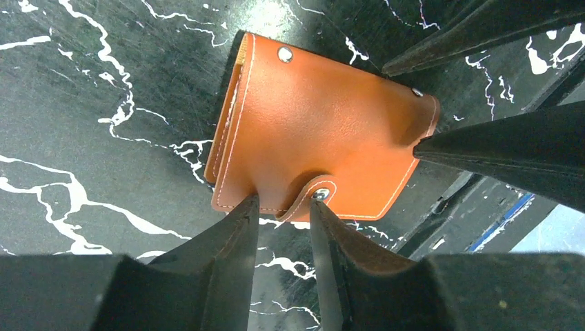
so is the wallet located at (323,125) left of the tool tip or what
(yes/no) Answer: No.
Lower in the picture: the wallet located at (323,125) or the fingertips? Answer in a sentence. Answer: In the picture, the fingertips appear lower than the wallet located at (323,125).
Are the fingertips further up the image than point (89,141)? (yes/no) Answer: No.
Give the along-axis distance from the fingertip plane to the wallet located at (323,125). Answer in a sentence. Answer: Along the gripper's pointing direction, the wallet located at (323,125) lies ahead of the fingertips by 2.0 centimetres.
